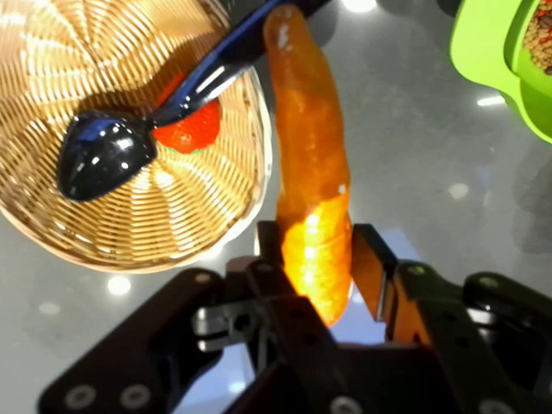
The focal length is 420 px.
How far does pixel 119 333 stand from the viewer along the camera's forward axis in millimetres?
92

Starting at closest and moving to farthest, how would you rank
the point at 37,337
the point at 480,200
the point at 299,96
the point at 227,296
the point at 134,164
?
the point at 227,296
the point at 299,96
the point at 134,164
the point at 480,200
the point at 37,337

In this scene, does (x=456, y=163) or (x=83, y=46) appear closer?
(x=83, y=46)

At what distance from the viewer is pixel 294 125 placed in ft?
0.487

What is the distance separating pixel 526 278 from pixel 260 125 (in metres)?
0.526

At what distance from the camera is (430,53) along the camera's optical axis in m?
0.370

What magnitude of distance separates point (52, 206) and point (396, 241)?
0.383 m

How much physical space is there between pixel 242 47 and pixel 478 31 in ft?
0.541

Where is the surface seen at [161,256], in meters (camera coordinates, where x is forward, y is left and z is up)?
(0.315, 0.087, -0.037)

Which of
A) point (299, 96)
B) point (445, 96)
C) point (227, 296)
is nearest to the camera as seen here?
point (227, 296)

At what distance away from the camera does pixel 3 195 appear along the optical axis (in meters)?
0.229

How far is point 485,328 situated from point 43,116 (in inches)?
10.32

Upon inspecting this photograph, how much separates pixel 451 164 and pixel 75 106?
1.190ft

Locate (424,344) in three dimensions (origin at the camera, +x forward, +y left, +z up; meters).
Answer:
(0.100, -0.034, -0.032)

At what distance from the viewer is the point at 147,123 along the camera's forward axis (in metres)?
0.256

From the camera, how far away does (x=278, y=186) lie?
1.417ft

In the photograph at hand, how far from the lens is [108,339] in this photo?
9.0 centimetres

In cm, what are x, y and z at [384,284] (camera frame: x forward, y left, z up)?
(13.9, -3.5, -2.5)

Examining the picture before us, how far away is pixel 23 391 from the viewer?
61.1 cm

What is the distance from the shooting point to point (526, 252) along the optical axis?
0.573m

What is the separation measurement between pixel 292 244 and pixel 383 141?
28.8 cm

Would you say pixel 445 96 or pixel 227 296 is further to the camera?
pixel 445 96

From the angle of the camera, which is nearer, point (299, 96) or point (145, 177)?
point (299, 96)
